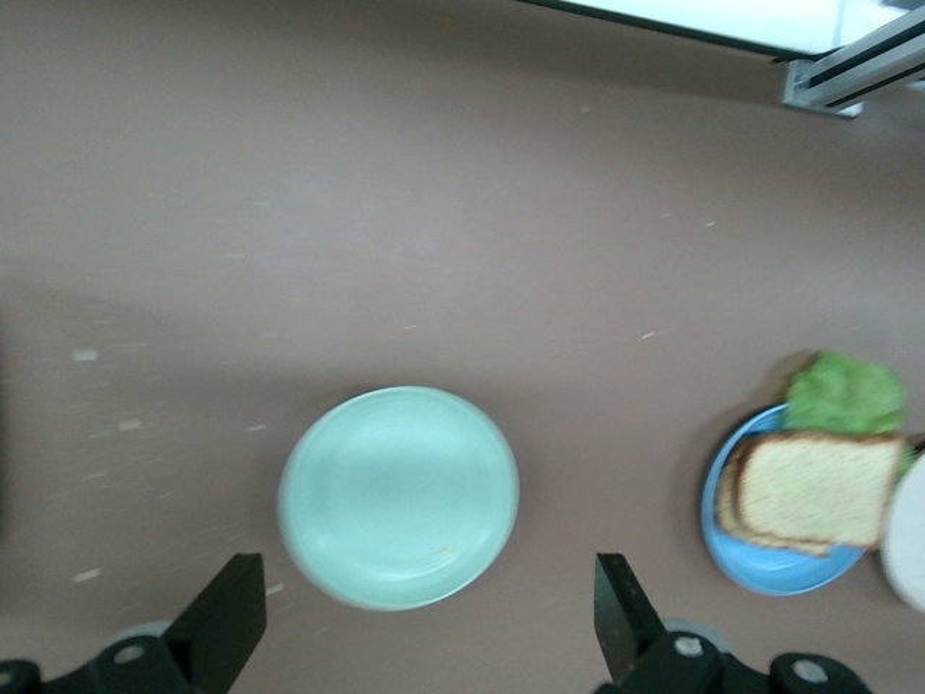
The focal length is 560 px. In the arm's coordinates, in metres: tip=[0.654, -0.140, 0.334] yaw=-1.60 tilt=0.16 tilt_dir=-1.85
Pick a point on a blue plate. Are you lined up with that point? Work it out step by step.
Blue plate: pixel (399, 485)
Going straight down, the gripper lands at: (398, 377)
Error right in the picture ≈ -0.002 m
Error up in the picture ≈ -0.095 m
Picture right, in the arm's axes = (cos(yaw), sin(yaw)) = (cos(-1.60), sin(-1.60)) = (-0.029, -1.000)
Picture up, in the arm's axes = (-sin(yaw), cos(yaw)) = (1.000, -0.029)
Move = error right × picture right + error up × picture up = -0.002 × (-0.029, -1.000) + (-0.095) × (1.000, -0.029) = (-0.095, 0.005) m
New position = tip + move = (0.654, -0.140) + (-0.095, 0.005) = (0.559, -0.135) m
Length of the move = √((-0.095)² + 0.005²) = 0.095 m
Lined up (within 0.02 m)? 0.095 ≥ 0.02, so no
